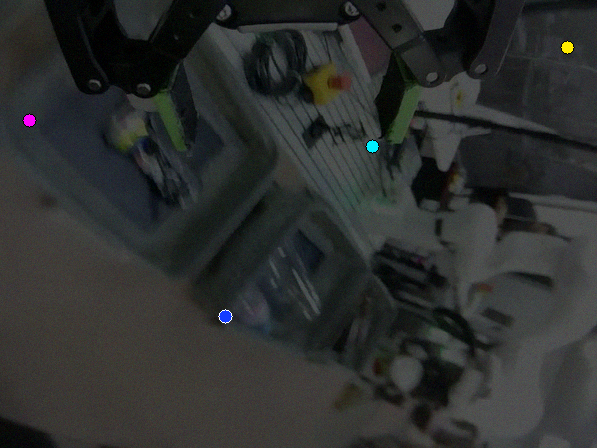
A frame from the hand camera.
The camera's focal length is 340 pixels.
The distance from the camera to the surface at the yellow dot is 250.8 centimeters.
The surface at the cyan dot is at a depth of 100.0 centimeters.
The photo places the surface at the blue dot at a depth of 43.1 centimeters.
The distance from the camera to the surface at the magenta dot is 25.7 centimeters.
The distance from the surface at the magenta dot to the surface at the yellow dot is 432.1 centimeters.
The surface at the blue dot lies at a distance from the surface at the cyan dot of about 74.1 centimeters.
